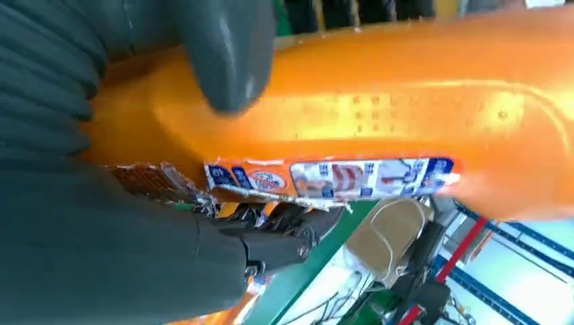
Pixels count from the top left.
point column 270, row 300 range from camera - 649mm.
range point column 322, row 251 to point column 429, row 294 - 1073mm.
measured distance point column 270, row 300 to point column 405, row 254 - 358mm.
deeper object, point column 339, row 241 vs point column 378, row 306 - Point column 378, row 306.
range to point column 429, row 294 - 1459mm.
point column 405, row 254 distance from lens - 743mm.
camera-to-point column 358, row 250 distance - 760mm.
